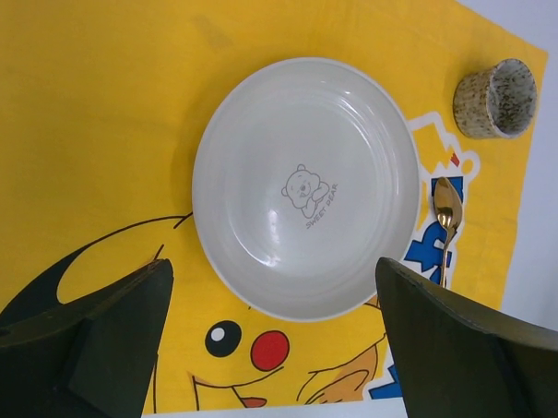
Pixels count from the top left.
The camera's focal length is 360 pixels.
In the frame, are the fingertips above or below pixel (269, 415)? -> above
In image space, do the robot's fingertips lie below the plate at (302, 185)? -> yes
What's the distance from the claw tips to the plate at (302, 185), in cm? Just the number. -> 15.1
